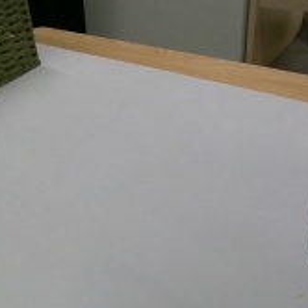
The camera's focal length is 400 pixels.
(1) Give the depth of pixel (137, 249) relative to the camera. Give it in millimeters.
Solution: ~297 mm
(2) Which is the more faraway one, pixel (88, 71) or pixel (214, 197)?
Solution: pixel (88, 71)
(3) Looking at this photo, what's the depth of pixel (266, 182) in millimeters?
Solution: ~347 mm
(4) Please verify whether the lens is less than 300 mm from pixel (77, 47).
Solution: no
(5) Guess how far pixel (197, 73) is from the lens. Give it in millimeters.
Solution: ~547 mm
